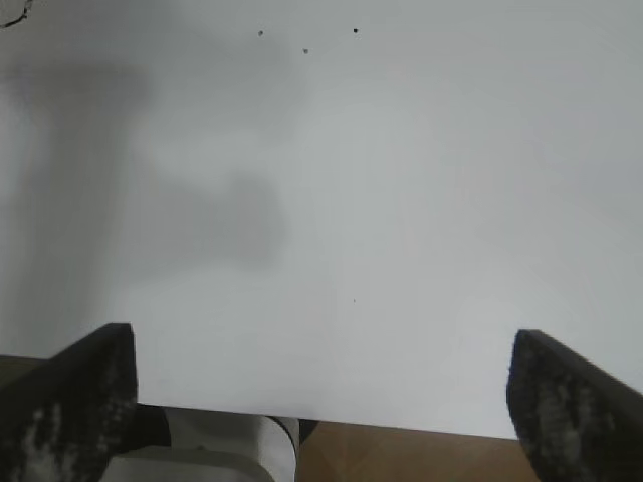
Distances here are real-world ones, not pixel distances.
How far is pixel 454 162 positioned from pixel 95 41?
26.2cm

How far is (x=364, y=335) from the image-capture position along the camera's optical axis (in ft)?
1.018

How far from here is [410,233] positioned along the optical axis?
326 mm

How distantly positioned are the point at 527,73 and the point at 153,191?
10.39 inches

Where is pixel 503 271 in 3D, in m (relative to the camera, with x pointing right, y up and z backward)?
(0.111, -0.026, -0.320)

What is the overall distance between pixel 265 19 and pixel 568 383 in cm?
33.5

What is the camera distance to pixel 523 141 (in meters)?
0.342

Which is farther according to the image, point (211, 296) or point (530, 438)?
point (211, 296)

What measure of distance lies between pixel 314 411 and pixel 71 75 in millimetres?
277

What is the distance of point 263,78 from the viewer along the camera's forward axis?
35.6 centimetres

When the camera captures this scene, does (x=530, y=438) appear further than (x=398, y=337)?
No

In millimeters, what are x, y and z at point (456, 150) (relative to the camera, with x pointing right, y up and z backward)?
(87, 53, -341)

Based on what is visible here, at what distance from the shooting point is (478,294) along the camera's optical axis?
1.039 ft

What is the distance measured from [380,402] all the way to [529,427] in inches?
7.77

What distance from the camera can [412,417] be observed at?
11.74 inches

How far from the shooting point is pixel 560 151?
34.0 cm

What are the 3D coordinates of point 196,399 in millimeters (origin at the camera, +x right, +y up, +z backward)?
(-75, -99, -302)

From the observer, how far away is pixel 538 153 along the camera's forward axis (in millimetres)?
340

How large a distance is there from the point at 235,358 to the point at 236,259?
6.0 centimetres

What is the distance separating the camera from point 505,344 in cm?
30.9

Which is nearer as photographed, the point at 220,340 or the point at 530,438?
the point at 530,438
